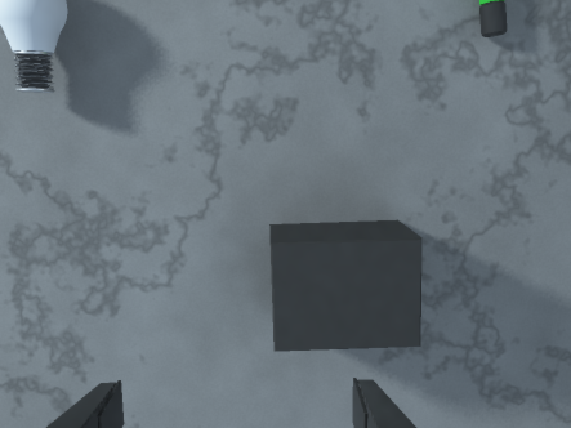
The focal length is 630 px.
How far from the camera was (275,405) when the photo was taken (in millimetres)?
265

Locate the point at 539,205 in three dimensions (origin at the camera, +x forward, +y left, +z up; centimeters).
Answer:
(25.6, -10.2, 0.3)

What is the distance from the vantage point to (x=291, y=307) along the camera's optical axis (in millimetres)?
216

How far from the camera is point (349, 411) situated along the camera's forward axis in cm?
26.6

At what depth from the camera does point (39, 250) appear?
25.2cm

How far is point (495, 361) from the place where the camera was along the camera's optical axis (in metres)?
0.265

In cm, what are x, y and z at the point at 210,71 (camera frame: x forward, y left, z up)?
(24.4, 2.9, 5.5)

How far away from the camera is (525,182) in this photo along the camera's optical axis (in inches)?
10.00

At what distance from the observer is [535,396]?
26.7cm

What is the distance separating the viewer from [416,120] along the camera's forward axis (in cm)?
24.9
